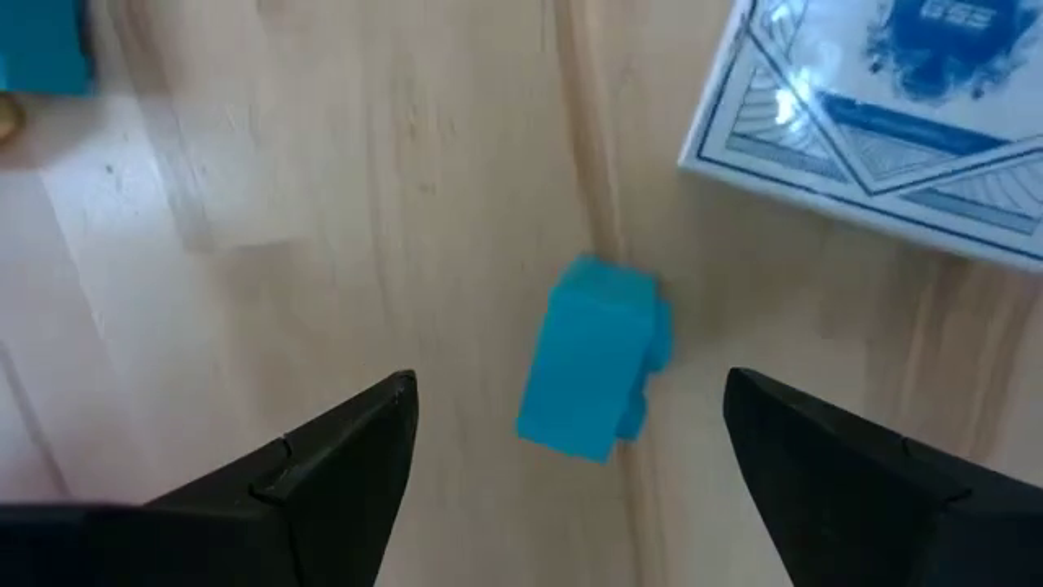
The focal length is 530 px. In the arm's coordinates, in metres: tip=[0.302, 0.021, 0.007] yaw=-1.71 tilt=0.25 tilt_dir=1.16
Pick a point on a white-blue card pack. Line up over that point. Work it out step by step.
White-blue card pack: at (882, 113)
Where the gripper would land: (575, 390)
Error right in the picture ≈ 0.050 m
Error up in the picture ≈ 0.054 m
Picture right, in the arm's axes = (cos(yaw), sin(yaw)) = (cos(-1.71), sin(-1.71)) = (-0.139, -0.990)
Picture up, in the arm's axes = (-sin(yaw), cos(yaw)) = (0.990, -0.139)
Move = error right × picture right + error up × picture up = 0.050 × (-0.139, -0.990) + 0.054 × (0.990, -0.139) = (0.047, -0.057) m
Goal = tip + move = (0.302, 0.021) + (0.047, -0.057) = (0.349, -0.036) m
Length of the move = √(0.047² + (-0.057)²) = 0.074 m
Lined up before moving (within 0.02 m)? 0.074 ≥ 0.02, so no
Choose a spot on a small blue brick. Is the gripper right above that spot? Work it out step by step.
Small blue brick: at (590, 357)
Where the gripper would land: (575, 390)
Error right in the picture ≈ 0.004 m
Error up in the picture ≈ 0.011 m
Picture right, in the arm's axes = (cos(yaw), sin(yaw)) = (cos(-1.71), sin(-1.71)) = (-0.139, -0.990)
Picture up, in the arm's axes = (-sin(yaw), cos(yaw)) = (0.990, -0.139)
Move = error right × picture right + error up × picture up = 0.004 × (-0.139, -0.990) + 0.011 × (0.990, -0.139) = (0.010, -0.005) m
Goal = tip + move = (0.302, 0.021) + (0.010, -0.005) = (0.312, 0.016) m
Length of the move = √(0.010² + (-0.005)²) = 0.011 m
Lined up (within 0.02 m)? 0.011 < 0.02, so yes
